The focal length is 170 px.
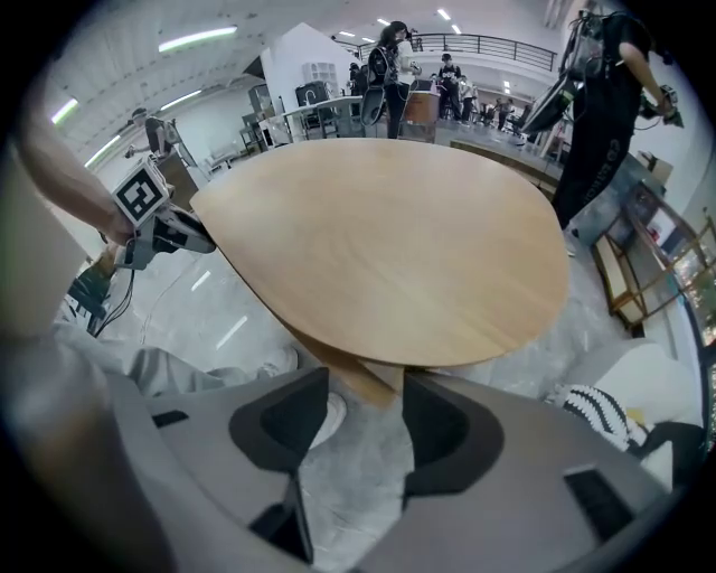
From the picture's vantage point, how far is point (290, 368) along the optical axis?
1.494ft

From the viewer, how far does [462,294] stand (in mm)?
102

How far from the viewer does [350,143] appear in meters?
0.38

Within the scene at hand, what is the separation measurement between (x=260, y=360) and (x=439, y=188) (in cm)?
68.6

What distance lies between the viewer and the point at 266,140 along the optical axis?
2.90m

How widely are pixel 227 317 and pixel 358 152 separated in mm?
790

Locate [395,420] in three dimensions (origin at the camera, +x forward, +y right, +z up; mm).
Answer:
(385, 94, -360)

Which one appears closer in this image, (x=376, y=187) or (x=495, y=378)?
(x=376, y=187)

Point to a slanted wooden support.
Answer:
[347,375]

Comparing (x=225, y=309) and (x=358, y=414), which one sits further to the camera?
(x=225, y=309)

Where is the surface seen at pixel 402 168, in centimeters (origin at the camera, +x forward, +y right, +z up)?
(22.5, 6.4, 18.3)

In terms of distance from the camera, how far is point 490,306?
0.10 metres

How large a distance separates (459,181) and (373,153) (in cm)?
19.1

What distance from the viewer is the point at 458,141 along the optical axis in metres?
1.44

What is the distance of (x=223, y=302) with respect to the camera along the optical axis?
67.8 cm

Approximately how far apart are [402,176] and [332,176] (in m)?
0.10

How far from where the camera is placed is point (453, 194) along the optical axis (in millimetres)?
171

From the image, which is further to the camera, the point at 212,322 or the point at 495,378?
the point at 212,322
